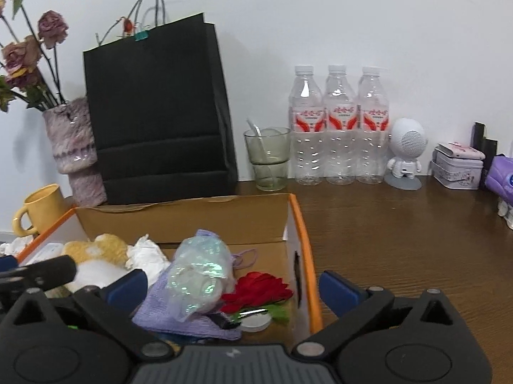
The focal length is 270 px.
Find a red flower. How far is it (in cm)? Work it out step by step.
Location: (256, 289)
Opposite edges: (221, 298), (282, 282)
Apparent span = sqrt((282 - 221)**2 + (298 - 282)**2) = 63 px
Physical span ~ 5.4 cm
Depth = focal length * physical span / apparent span = 270 * 5.4 / 63 = 23.1 cm
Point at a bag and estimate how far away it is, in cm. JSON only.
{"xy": [157, 96], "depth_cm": 39.3}
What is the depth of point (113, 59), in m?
0.37
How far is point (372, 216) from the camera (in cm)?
37.1
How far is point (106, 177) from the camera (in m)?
0.47
